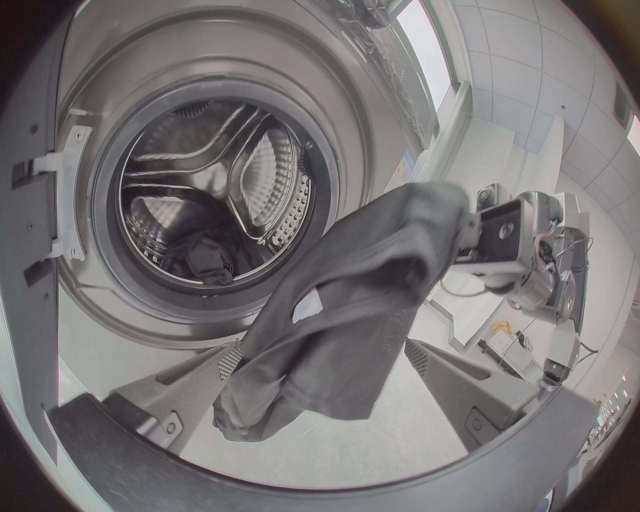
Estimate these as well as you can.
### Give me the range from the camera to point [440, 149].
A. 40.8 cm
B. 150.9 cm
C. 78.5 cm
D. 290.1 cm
B. 150.9 cm

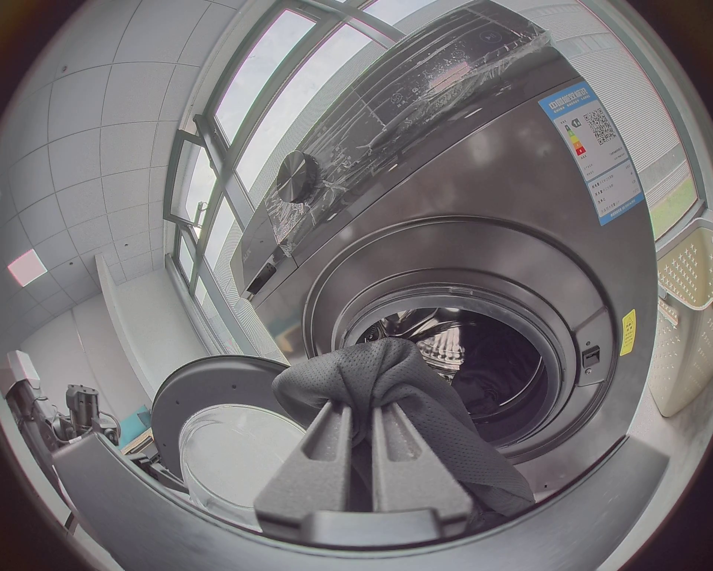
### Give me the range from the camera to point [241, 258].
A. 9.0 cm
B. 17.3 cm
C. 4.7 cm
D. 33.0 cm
D. 33.0 cm

